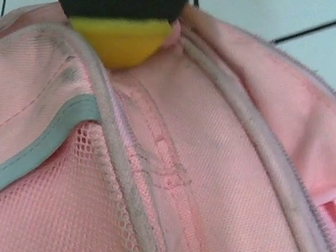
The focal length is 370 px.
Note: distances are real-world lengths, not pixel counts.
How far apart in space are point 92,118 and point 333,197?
105 millimetres

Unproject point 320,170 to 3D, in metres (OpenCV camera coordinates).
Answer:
(0.064, 0.019, 0.156)

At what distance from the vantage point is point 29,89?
0.437ft

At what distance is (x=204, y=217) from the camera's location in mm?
129

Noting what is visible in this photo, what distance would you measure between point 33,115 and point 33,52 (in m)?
0.024

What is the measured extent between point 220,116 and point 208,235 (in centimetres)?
4.7

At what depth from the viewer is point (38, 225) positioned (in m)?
0.118

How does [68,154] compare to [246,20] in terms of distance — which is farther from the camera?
[246,20]

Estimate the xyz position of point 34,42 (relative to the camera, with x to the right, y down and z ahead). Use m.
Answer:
(-0.048, -0.030, 0.134)

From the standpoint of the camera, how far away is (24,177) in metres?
0.124

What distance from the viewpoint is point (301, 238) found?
0.120 m

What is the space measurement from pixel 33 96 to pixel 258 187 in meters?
0.087

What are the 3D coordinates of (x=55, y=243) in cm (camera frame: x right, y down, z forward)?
(-3.6, 3.8, 11.4)

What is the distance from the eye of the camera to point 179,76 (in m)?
0.160

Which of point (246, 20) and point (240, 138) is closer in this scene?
point (240, 138)

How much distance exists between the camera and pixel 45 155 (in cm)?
11.9

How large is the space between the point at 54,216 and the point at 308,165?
0.105 meters

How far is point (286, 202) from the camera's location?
12.6cm

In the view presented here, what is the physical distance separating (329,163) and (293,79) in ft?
0.127

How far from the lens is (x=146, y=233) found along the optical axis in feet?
0.284

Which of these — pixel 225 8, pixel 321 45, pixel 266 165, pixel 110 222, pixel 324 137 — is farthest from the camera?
pixel 225 8

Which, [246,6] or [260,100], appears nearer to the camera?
[260,100]

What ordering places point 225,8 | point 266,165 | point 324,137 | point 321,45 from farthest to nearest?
point 225,8, point 321,45, point 324,137, point 266,165
